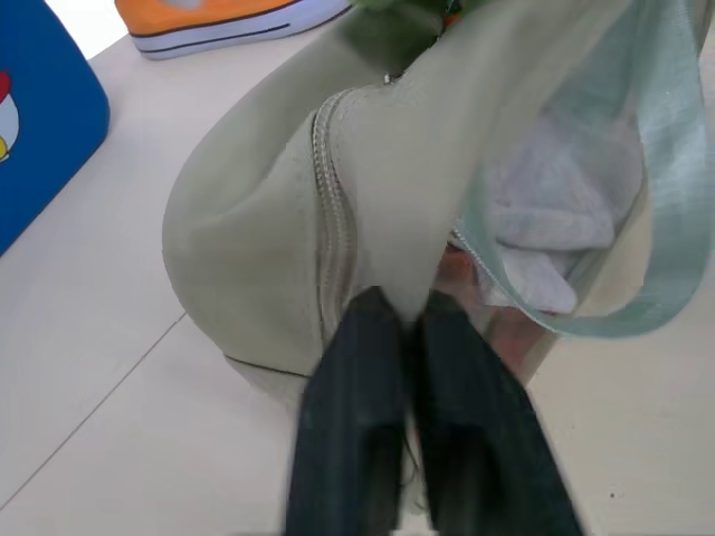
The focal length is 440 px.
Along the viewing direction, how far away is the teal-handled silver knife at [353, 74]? not in view
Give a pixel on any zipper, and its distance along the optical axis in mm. [332, 212], 98 mm
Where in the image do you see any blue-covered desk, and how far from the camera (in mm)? no blue-covered desk visible
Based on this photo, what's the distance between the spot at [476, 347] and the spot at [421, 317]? roughly 14 mm
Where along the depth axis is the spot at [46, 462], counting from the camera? roughly 229 mm
